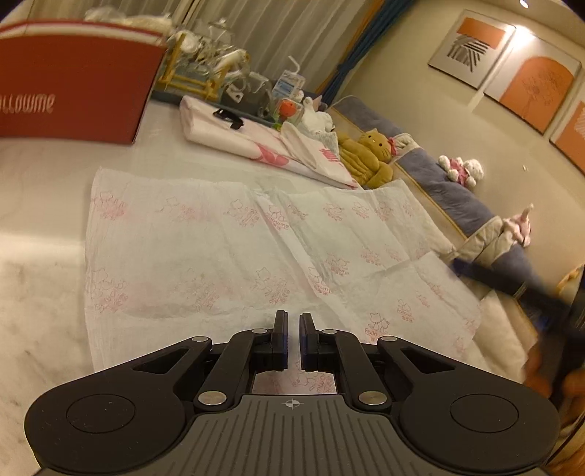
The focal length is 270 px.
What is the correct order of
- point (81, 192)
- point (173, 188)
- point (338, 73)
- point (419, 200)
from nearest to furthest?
point (81, 192) < point (173, 188) < point (419, 200) < point (338, 73)

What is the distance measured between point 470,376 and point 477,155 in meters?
1.794

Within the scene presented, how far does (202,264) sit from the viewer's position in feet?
0.573

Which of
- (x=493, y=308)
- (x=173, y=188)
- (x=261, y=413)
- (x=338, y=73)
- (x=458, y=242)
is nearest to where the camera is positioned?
(x=261, y=413)

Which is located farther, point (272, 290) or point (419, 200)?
point (419, 200)

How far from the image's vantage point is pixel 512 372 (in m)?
0.774

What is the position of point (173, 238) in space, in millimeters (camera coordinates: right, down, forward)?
(-80, -11, 174)

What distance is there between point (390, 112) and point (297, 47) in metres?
0.935

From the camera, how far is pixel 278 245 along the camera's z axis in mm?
227

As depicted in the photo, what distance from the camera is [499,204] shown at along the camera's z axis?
122.8cm

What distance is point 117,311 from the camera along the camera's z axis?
120mm

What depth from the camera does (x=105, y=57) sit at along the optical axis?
145 millimetres

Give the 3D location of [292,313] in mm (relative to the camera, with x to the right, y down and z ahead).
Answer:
(0, 39, 179)

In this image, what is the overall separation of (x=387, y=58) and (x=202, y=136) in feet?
7.818

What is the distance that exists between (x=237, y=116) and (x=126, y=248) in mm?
298

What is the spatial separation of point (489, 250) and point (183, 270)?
54.14 inches

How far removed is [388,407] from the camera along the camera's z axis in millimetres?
56

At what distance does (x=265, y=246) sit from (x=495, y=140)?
5.755 ft

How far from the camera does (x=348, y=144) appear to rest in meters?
1.572

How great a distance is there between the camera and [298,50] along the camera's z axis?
1.804 m

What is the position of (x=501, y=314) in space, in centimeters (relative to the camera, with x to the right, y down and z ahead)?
(89.4, 25.7, 89.8)

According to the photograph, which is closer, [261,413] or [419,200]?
[261,413]

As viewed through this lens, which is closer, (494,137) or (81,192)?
(81,192)
